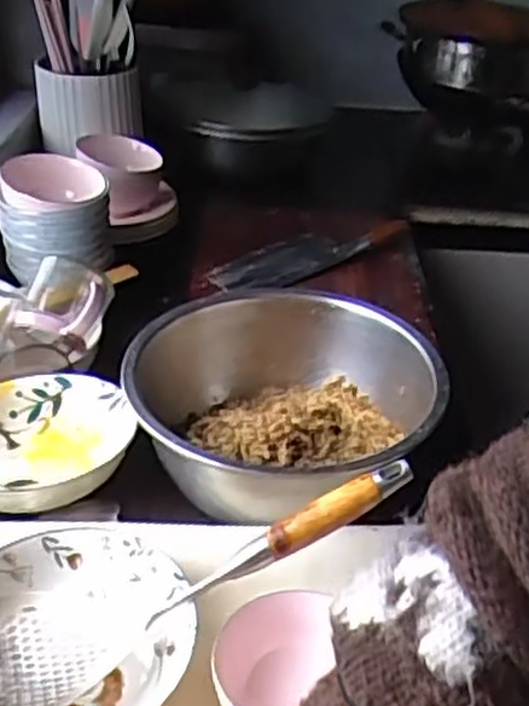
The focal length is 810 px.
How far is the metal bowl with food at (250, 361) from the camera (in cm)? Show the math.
Edges: (121, 385), (449, 385)
Actual span ≈ 31.1 cm
Span in pixels = 449 − 121 = 328 px
Depth = focal length × actual span ÷ span in pixels = 810 × 31.1 ÷ 328 = 76.8 cm
